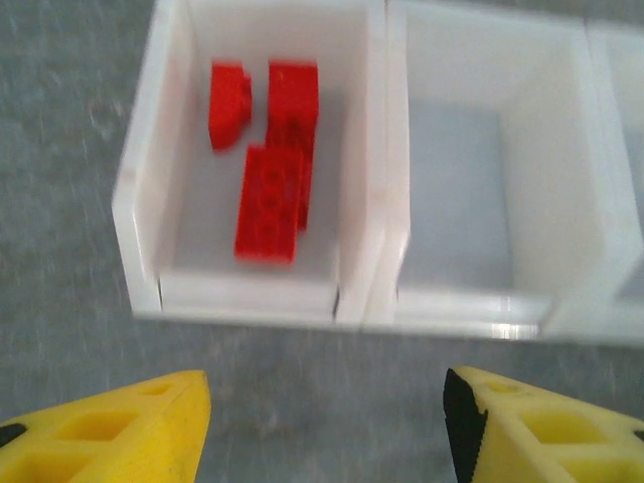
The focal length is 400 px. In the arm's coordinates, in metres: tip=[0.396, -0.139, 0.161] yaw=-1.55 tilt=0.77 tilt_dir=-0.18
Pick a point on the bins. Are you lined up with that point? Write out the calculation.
Bins: at (374, 181)
Spot straight below the gripper: (279, 375)
Error right in the picture ≈ 0.037 m
Error up in the picture ≈ 0.087 m
Picture right, in the arm's axes = (cos(yaw), sin(yaw)) = (cos(-1.55), sin(-1.55)) = (0.021, -1.000)
Picture up, in the arm's axes = (-sin(yaw), cos(yaw)) = (1.000, 0.021)
Move = error right × picture right + error up × picture up = 0.037 × (0.021, -1.000) + 0.087 × (1.000, 0.021) = (0.088, -0.035) m
Target = tip + move = (0.396, -0.139) + (0.088, -0.035) = (0.484, -0.174) m
Length of the move = √(0.088² + (-0.035)²) = 0.095 m
Lined up (within 0.02 m)? 0.095 ≥ 0.02, so no
